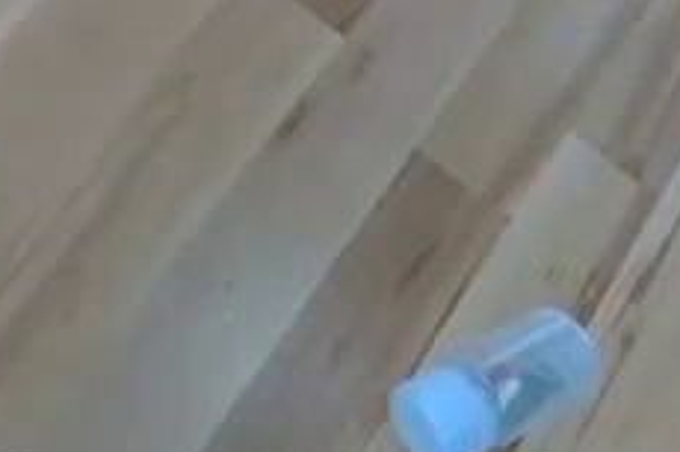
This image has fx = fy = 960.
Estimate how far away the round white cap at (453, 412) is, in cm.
30.4
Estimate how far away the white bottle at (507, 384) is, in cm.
30.7
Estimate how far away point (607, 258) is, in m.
0.355
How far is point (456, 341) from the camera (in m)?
0.333
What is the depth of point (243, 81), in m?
0.339
